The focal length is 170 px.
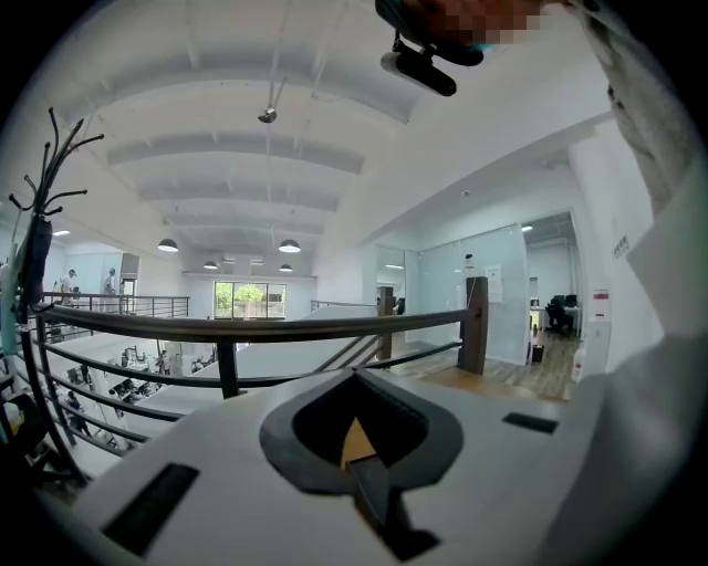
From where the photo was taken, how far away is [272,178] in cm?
330.2

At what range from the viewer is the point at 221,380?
469 mm

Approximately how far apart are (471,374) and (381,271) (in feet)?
12.089

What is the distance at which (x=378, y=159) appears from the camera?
2.586 meters

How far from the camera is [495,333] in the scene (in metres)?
2.503

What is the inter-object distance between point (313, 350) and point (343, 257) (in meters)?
2.823

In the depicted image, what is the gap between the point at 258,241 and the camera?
5580 millimetres

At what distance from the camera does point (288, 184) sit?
141.07 inches

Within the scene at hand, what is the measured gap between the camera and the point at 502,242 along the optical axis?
2415 mm

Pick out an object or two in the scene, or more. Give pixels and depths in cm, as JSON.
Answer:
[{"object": "railing", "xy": [221, 327], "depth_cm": 48.6}]

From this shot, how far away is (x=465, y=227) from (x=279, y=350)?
4039 millimetres

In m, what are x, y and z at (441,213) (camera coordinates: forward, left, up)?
(3.464, -2.062, 1.630)

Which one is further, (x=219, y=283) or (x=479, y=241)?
(x=219, y=283)

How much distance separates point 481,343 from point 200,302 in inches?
322.12

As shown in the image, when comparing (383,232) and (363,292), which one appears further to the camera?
(363,292)

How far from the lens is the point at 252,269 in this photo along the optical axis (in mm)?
5630

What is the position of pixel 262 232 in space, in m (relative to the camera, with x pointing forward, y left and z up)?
(5.361, 3.203, 1.809)

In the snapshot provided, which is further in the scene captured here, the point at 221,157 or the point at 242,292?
the point at 242,292
